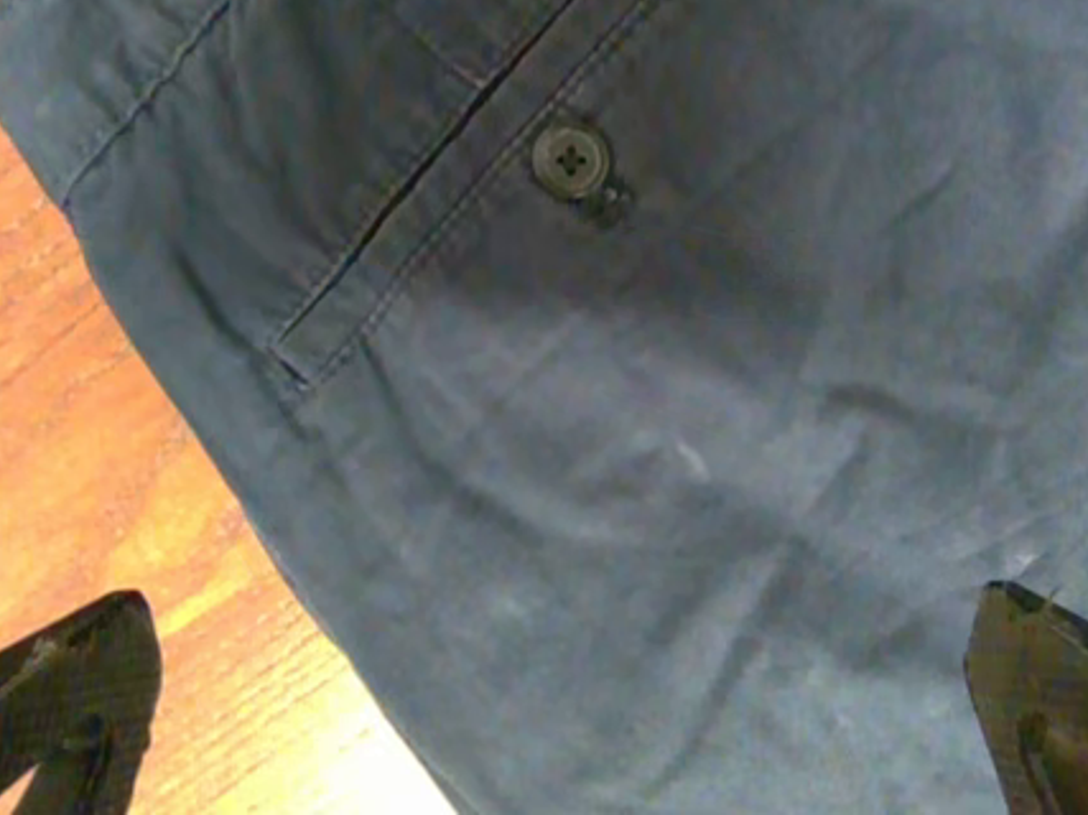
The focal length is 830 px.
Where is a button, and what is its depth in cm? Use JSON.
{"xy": [572, 154], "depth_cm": 16.5}
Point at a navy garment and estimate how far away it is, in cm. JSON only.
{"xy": [651, 444], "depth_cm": 16.7}
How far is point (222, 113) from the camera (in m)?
0.17
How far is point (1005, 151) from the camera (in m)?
0.15
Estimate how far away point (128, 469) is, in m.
0.19
